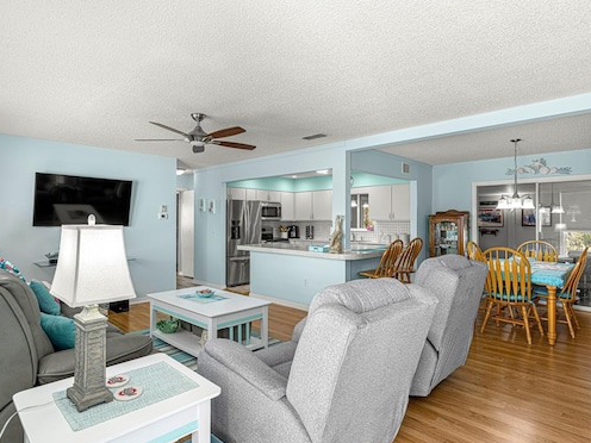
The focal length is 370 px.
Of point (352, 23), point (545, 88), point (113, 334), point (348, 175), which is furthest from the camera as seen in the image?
point (348, 175)

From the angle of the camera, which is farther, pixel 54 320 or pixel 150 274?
pixel 150 274

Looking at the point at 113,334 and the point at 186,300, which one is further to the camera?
the point at 186,300

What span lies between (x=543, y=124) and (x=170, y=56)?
13.7 feet

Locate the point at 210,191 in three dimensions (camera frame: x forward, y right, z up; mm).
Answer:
(7364, -1737, 615)

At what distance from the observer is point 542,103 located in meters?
3.56

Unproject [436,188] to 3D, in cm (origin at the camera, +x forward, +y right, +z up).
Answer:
(747, 278, 65)

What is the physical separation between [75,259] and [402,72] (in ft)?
8.32

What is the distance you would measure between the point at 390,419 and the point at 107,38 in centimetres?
274

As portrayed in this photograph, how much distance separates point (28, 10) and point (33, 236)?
12.6 ft

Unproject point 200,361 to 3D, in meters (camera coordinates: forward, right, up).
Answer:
(2.00, -0.52, -0.77)

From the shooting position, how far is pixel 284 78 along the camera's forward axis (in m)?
2.87

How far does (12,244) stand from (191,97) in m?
3.44

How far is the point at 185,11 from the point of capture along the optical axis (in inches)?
76.2

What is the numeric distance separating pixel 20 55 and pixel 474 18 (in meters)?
2.87

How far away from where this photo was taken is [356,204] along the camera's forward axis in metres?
8.18

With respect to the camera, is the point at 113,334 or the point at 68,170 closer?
the point at 113,334

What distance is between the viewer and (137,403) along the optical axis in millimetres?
1411

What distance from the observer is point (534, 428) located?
2451 mm

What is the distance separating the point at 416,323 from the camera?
178 cm

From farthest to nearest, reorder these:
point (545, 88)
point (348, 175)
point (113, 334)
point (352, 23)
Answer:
point (348, 175), point (545, 88), point (113, 334), point (352, 23)

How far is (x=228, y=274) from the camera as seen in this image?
23.5ft

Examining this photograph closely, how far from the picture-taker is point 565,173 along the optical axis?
602 cm
